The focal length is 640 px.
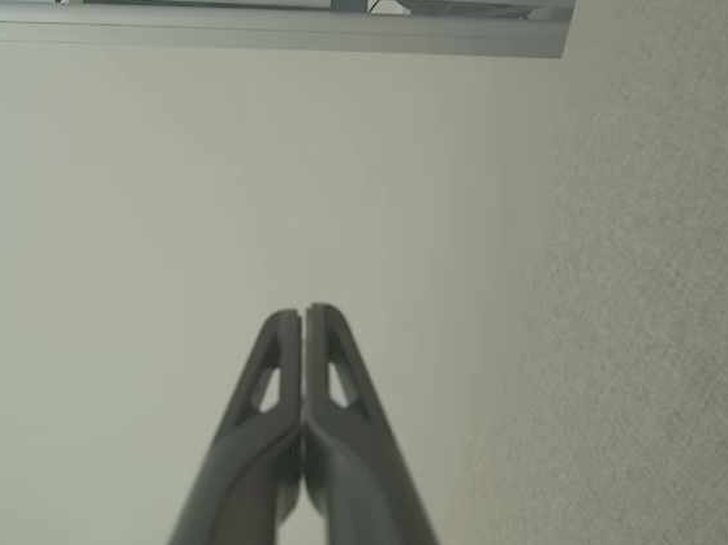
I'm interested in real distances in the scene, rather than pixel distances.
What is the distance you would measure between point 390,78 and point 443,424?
0.54 metres

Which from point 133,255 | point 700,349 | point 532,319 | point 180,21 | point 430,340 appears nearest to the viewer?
point 700,349

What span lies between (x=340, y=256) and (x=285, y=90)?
0.22 meters

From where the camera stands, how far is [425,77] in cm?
68.5

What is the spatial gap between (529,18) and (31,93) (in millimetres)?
523

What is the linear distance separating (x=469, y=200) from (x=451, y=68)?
0.528 feet

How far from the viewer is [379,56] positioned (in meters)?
0.67

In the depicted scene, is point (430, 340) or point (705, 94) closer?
point (705, 94)

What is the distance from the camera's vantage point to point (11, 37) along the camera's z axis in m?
0.60

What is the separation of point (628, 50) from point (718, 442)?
170 millimetres

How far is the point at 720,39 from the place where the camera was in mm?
225

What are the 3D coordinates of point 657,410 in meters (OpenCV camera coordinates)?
(0.109, 0.052, 0.252)

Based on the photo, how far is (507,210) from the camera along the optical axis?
777mm

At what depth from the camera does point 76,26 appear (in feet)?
2.03

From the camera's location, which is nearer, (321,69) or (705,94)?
(705,94)

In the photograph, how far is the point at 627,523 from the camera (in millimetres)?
270

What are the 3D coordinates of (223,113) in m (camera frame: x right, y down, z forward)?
(-0.155, -0.174, 0.687)

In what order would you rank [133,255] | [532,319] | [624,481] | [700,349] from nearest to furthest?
1. [700,349]
2. [624,481]
3. [532,319]
4. [133,255]

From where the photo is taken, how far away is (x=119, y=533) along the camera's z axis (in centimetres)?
105.1

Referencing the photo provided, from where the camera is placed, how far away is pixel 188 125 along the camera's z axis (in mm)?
688

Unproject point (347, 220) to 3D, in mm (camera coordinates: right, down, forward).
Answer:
(-22, -63, 772)

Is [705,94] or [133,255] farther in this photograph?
[133,255]

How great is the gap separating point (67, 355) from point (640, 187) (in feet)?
2.55
